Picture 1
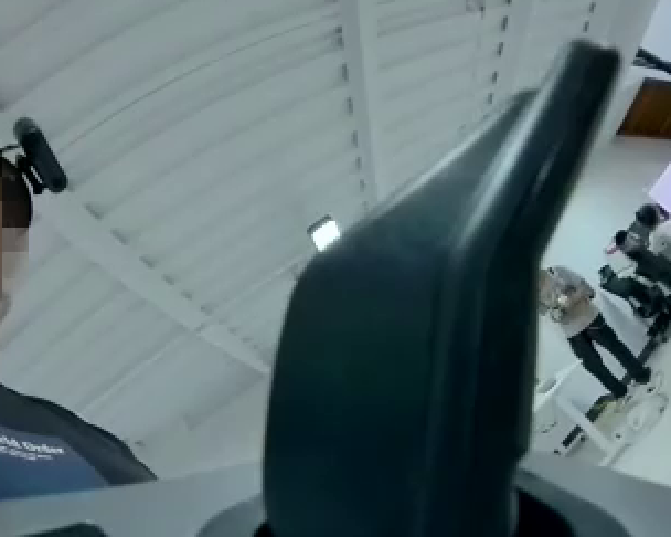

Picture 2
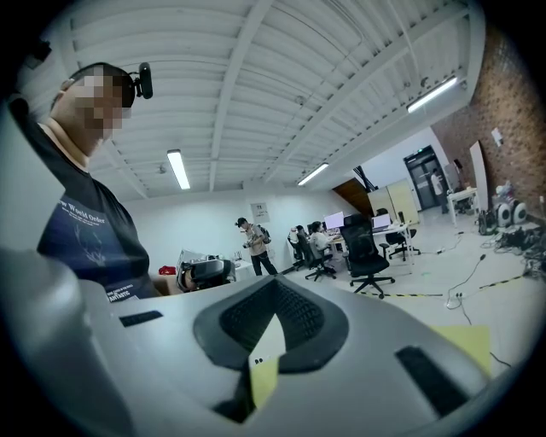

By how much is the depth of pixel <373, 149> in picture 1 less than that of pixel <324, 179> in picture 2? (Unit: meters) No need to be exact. 2.1
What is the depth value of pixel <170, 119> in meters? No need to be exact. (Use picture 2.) 1.2
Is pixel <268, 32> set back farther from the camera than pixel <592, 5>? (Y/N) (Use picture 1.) N
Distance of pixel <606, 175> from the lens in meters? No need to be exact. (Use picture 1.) 4.2
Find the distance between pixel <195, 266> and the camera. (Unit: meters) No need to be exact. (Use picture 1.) 2.5
